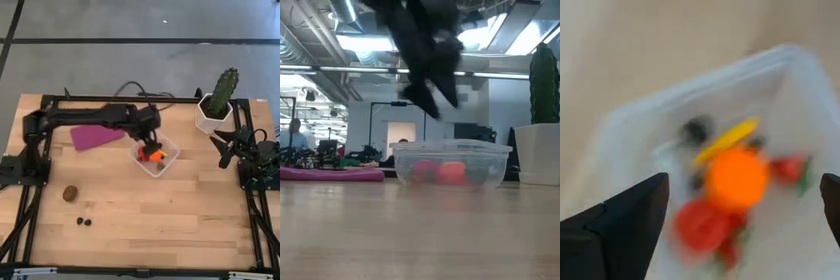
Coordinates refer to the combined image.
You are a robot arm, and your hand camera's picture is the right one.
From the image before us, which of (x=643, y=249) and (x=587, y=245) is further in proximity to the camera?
(x=643, y=249)

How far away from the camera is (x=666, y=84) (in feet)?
0.741

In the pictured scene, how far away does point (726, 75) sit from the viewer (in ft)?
0.758

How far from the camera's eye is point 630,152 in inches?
8.47

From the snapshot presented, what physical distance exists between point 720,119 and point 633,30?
0.369ft

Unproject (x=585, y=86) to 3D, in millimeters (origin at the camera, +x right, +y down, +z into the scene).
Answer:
(-96, -45, 221)

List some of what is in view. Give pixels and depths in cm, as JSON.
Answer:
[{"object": "orange ball", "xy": [737, 175], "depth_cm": 19.3}, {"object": "dark berry", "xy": [698, 127], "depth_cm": 22.1}]

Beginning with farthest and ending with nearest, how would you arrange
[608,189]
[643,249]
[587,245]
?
[608,189], [643,249], [587,245]

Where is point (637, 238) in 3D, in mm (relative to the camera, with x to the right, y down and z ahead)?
(-19, 30, 78)

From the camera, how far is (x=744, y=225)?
21.0 centimetres

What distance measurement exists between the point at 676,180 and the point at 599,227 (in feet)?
0.499

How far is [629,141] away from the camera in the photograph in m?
0.216

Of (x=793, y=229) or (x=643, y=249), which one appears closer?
(x=643, y=249)

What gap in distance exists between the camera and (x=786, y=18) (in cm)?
24.6

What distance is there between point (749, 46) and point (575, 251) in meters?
0.228

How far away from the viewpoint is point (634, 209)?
2.98 inches

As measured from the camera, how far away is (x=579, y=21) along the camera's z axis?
9.11 inches

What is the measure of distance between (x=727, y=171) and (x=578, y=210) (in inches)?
4.81
